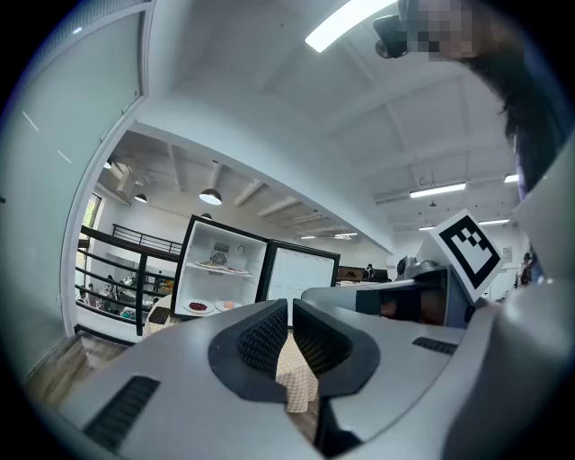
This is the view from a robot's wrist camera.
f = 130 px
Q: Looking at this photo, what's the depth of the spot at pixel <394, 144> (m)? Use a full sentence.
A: The distance from the camera to the spot at pixel <394, 144> is 2.027 m.
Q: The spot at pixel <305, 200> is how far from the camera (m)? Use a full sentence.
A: Seen from the camera, the spot at pixel <305, 200> lies at a depth of 2.198 m.
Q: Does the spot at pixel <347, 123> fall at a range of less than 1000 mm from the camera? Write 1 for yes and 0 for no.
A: 0
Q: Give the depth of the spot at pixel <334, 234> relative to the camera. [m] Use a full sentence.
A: The camera sees the spot at pixel <334, 234> at a depth of 5.308 m.
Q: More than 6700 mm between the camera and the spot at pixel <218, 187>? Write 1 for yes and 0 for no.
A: 0
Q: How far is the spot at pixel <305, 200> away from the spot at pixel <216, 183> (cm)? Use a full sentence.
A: The real-world distance between the spot at pixel <305, 200> and the spot at pixel <216, 183> is approximately 367.6 cm.
